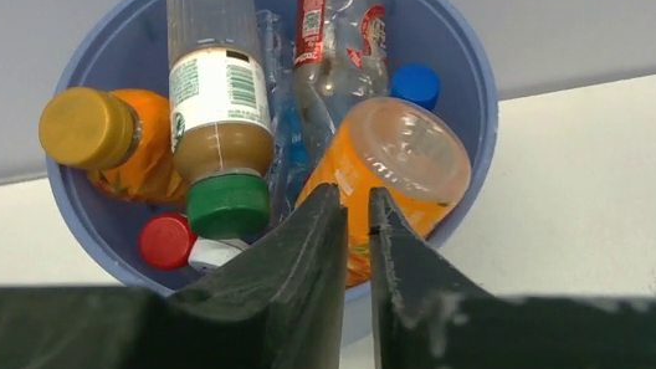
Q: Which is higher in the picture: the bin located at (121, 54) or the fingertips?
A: The bin located at (121, 54) is higher in the picture.
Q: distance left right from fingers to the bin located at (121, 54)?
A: About 15.4 cm to the left, I think.
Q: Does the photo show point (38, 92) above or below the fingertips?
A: Point (38, 92) appears above the fingertips in the photo.
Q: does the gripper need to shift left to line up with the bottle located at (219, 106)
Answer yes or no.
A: yes
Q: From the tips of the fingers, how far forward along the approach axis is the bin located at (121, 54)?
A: Still 16.7 cm.
